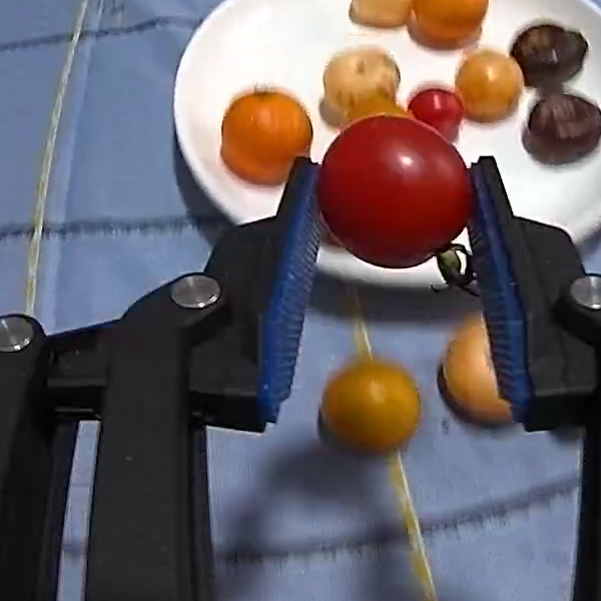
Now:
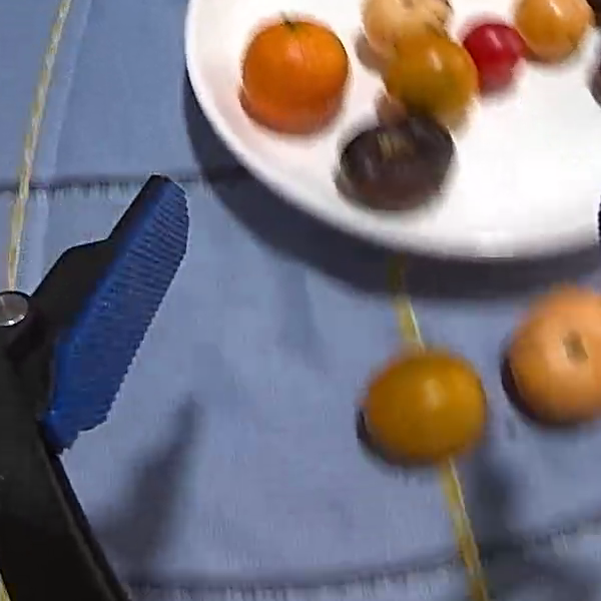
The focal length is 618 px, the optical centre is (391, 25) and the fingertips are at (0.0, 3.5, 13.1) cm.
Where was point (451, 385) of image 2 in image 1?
[390, 387]
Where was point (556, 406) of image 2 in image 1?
[482, 407]
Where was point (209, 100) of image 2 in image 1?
[195, 156]
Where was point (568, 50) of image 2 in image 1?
[501, 109]
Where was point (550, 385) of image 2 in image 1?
[477, 388]
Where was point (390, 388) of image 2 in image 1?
[340, 391]
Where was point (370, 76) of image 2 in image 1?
[330, 133]
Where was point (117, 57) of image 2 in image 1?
[114, 116]
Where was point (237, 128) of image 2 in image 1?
[219, 180]
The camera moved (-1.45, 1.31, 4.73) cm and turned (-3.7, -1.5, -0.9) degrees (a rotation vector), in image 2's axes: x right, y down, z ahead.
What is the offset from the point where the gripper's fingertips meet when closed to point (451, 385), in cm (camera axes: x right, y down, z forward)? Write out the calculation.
Match in image 1: (390, 387)
Lens distortion: too large to triangulate
Depth ≈ 15.4 cm
Right of the camera ≈ 1.7 cm
Down from the camera ≈ 10.2 cm
From the fingertips = (right, down, depth) − fingertips = (1.7, 10.2, 15.4) − (0.0, 3.5, 13.1) = (1.7, 6.7, 2.3) cm
Between the fingers? no
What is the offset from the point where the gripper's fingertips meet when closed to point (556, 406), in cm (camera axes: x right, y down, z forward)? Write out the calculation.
Match in image 1: (482, 407)
Lens distortion: too large to triangulate
Depth ≈ 15.7 cm
Right of the camera ≈ 5.0 cm
Down from the camera ≈ 11.6 cm
From the fingertips = (right, down, depth) − fingertips = (5.0, 11.6, 15.7) − (0.0, 3.5, 13.1) = (5.0, 8.1, 2.6) cm
Between the fingers? no
